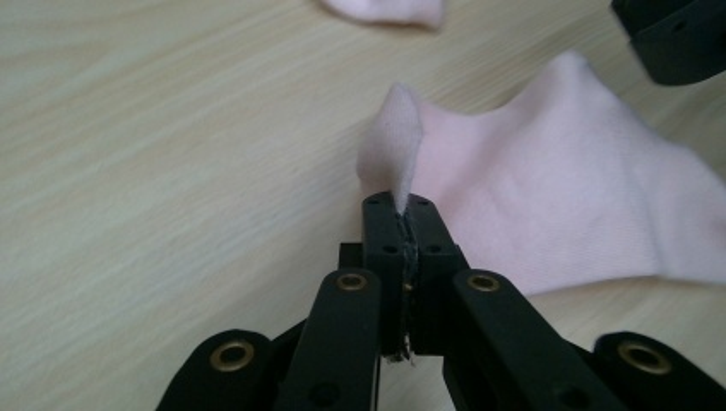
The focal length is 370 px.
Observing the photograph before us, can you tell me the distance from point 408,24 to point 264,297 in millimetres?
136

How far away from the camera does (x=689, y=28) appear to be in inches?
4.06

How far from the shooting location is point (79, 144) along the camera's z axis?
13.0 centimetres

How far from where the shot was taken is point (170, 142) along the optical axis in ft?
0.440

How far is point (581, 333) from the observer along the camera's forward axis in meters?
0.125

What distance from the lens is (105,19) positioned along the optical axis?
153mm

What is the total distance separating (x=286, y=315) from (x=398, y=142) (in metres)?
0.063

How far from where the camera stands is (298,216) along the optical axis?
129 millimetres

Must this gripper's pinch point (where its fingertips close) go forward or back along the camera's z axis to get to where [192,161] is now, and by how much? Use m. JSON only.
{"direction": "forward", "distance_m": 0.019}

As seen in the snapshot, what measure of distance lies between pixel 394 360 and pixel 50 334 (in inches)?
3.92

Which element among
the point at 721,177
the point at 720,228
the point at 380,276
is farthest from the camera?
the point at 721,177

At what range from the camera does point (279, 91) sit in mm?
148

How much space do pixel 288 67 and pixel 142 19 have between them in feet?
0.213

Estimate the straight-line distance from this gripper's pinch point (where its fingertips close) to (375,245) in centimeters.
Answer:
3.4

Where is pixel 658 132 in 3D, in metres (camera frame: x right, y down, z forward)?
(0.132, -0.033, 0.165)

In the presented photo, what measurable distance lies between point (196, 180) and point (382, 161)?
2.74 inches

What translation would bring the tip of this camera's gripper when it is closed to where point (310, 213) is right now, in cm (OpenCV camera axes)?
(-2.8, -0.5, 1.6)

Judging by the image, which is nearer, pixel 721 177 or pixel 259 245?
pixel 259 245

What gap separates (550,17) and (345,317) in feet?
0.641

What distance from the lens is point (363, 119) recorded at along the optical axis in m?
0.148

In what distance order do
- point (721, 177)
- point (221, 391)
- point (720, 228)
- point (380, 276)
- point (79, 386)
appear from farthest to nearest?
point (721, 177) → point (720, 228) → point (79, 386) → point (380, 276) → point (221, 391)

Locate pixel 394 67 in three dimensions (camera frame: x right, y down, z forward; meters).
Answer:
(0.014, -0.060, 0.161)

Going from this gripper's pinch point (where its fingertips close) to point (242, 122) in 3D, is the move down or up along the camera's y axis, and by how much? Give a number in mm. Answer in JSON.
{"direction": "up", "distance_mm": 39}

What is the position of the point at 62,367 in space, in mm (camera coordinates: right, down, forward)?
(-84, 45, 104)

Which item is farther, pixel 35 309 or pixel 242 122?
pixel 242 122

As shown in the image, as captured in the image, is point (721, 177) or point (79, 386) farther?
point (721, 177)

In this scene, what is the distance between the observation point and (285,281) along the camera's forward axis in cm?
12.0
